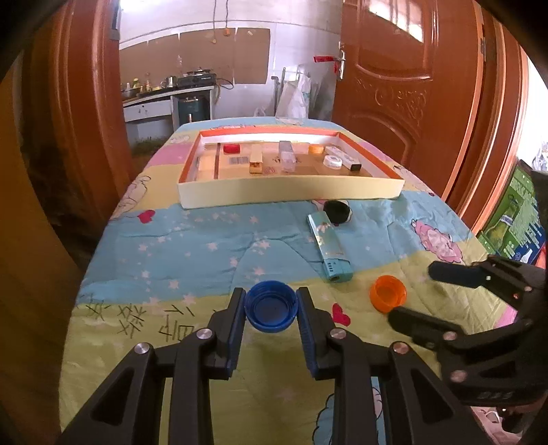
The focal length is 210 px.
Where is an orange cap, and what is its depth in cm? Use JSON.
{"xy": [389, 294], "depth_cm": 14.7}
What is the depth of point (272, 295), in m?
0.11
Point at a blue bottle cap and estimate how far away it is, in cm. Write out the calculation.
Position in the image: (271, 306)
Opposite edges: (268, 280), (274, 333)
Size in the image = sqrt((274 - 268)^2 + (333 - 280)^2) = 53 px
Actual size: about 2.9 cm
Depth = focal length * actual size / size in the image = 210 * 2.9 / 53 = 11.5 cm
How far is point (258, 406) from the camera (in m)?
0.09
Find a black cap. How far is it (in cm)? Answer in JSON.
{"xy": [337, 211], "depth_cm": 22.4}
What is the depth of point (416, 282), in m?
0.16
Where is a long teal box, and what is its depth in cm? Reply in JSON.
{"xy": [329, 248], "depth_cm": 17.8}
